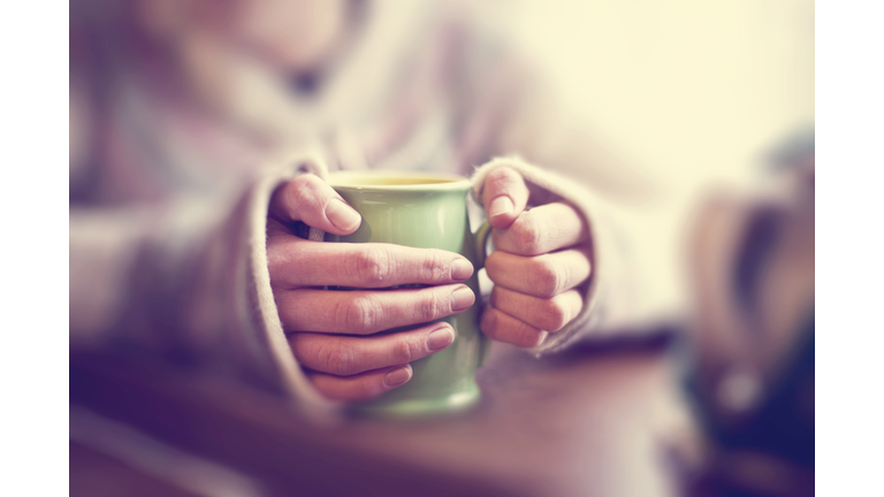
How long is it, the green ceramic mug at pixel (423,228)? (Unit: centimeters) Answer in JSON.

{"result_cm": 11.3}

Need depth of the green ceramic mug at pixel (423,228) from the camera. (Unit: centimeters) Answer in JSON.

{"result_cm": 33.6}

